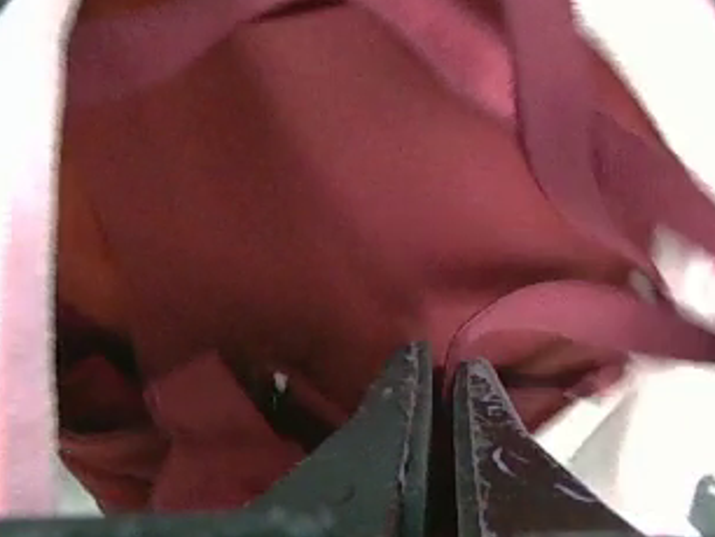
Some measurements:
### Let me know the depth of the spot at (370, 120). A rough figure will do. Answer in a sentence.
The spot at (370, 120) sits 16 centimeters from the camera.

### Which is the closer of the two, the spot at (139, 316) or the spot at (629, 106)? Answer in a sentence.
Between the spot at (629, 106) and the spot at (139, 316), the nearer to the camera turns out to be the spot at (629, 106).

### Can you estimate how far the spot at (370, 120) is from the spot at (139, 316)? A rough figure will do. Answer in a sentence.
Going straight from the spot at (139, 316) to the spot at (370, 120) covers 6 centimeters.

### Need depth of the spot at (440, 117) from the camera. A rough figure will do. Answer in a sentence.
From the lens, the spot at (440, 117) is about 15 centimeters away.

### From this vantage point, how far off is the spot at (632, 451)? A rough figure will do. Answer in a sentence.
Along the camera's viewing axis, the spot at (632, 451) is 18 centimeters out.

